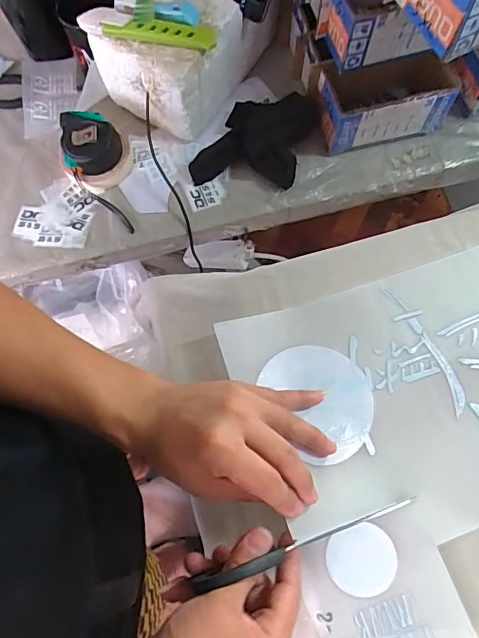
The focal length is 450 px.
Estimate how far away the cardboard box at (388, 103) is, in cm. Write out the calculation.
Edge pixels: (320, 106), (460, 88)
True size ≈ 18.1 cm
Size in the image = sqrt((460 - 320)^2 + (106 - 88)^2) = 141 px
Depth = focal length * true size / size in the image = 450 * 18.1 / 141 = 57.8 cm
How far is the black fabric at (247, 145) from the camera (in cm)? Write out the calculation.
Edge pixels: (194, 184), (315, 101)
True size ≈ 19.3 cm
Size in the image = sqrt((315 - 194)^2 + (184 - 101)^2) = 147 px
Depth = focal length * true size / size in the image = 450 * 19.3 / 147 = 59.1 cm
